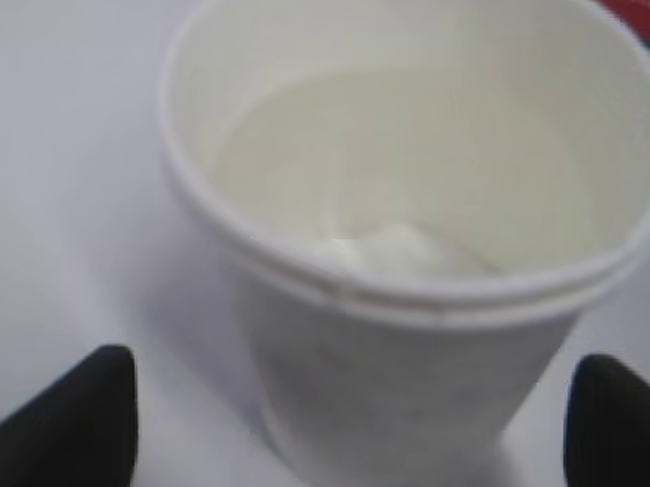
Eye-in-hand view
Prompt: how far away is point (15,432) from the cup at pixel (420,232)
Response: 10.5 centimeters

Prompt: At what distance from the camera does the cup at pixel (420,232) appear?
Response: 17.4 centimeters

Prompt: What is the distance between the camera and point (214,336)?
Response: 17.0 centimeters

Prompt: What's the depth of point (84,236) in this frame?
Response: 19.1 centimeters

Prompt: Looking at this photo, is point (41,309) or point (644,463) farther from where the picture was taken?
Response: Point (41,309)

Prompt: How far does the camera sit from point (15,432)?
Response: 9.2 centimeters

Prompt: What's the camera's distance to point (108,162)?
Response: 21.0 centimeters

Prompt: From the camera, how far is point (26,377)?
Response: 16.4 centimeters

